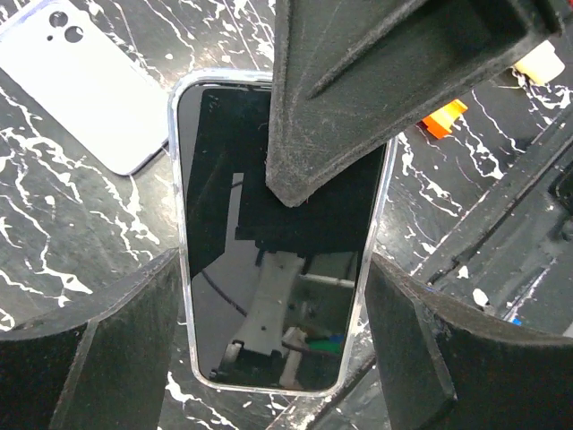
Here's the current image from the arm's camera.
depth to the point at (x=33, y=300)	270mm
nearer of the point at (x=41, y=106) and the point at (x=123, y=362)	the point at (x=123, y=362)
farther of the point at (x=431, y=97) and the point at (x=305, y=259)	the point at (x=305, y=259)
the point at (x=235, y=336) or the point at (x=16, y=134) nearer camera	the point at (x=235, y=336)
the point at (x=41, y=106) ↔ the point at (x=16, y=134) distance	30mm
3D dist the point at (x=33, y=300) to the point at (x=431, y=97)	308mm
